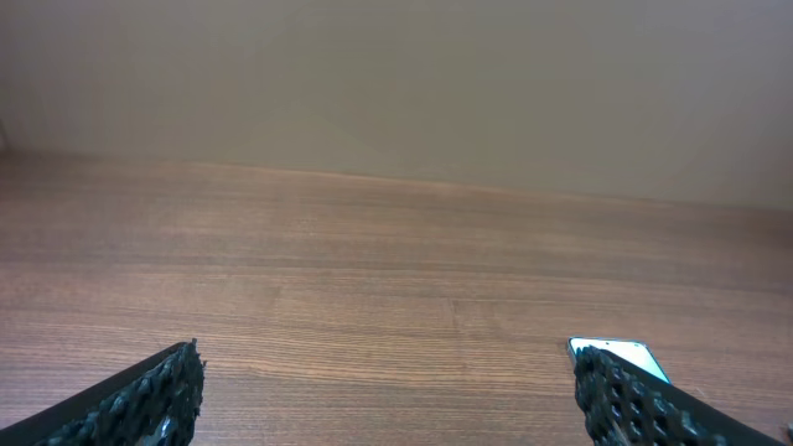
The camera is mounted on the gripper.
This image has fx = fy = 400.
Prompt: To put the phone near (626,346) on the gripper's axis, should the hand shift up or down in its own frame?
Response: Down.

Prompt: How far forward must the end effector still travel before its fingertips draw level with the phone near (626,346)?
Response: 194mm.

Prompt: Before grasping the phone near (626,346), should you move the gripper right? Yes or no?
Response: Yes.

